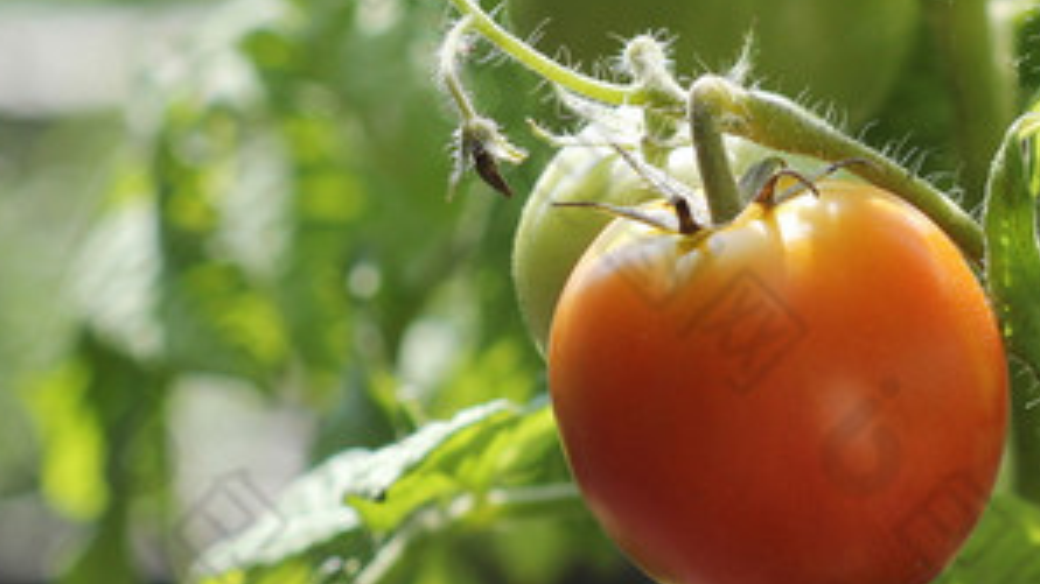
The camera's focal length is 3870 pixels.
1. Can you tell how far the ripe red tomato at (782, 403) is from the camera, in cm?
52.8 cm.
